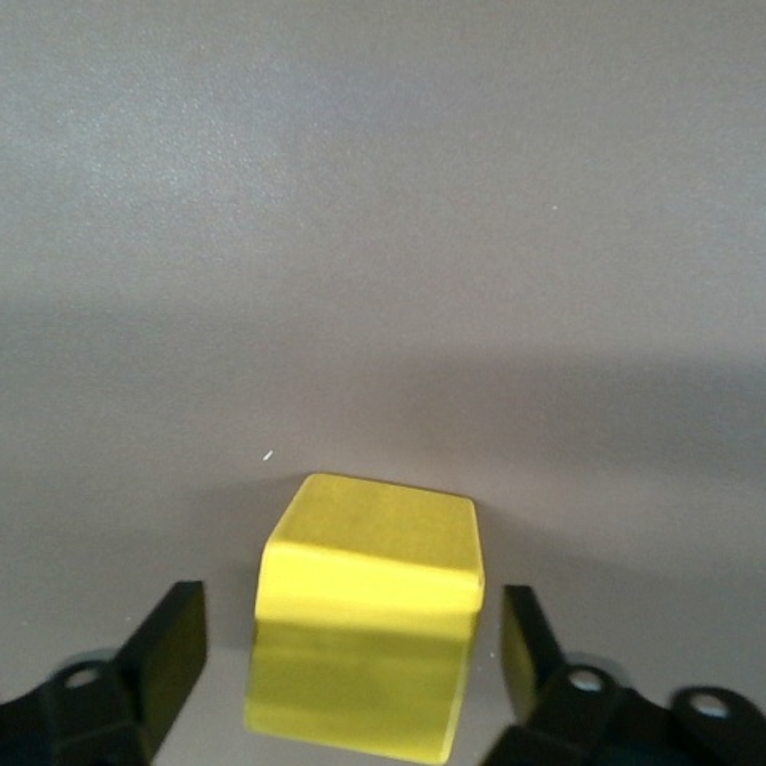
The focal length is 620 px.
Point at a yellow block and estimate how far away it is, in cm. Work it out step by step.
Pixel: (366, 631)
Opposite edges: (255, 596), (474, 635)
Size in the image = sqrt((474 - 255)^2 + (635 - 596)^2) = 222 px
True size ≈ 4.8 cm
Distance from the camera = focal length * true size / size in the image = 620 * 4.8 / 222 = 13.4 cm
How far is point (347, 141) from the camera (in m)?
0.163
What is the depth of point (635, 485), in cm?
17.5
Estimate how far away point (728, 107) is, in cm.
15.5
